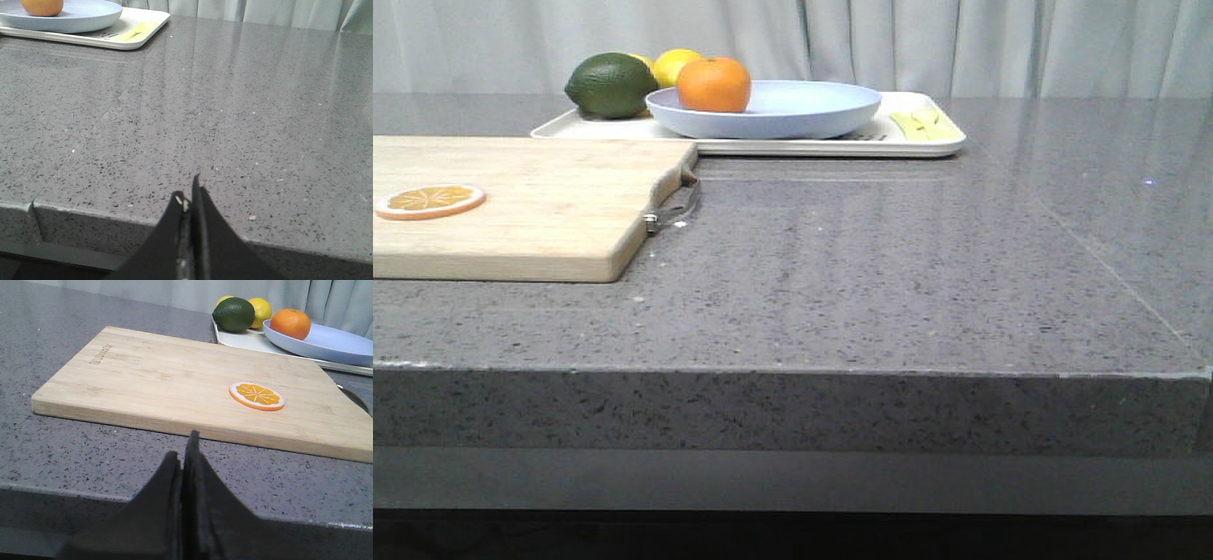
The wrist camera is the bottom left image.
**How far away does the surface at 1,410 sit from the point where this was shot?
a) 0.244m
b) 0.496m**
a)

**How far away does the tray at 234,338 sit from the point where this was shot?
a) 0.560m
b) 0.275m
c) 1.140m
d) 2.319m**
a)

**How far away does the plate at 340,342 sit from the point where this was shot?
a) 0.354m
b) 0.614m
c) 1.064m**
b)

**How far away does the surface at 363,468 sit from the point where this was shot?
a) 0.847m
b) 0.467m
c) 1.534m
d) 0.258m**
d)

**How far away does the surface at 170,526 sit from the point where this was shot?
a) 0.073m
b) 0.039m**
a)

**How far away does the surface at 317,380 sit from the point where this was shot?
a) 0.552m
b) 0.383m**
b)

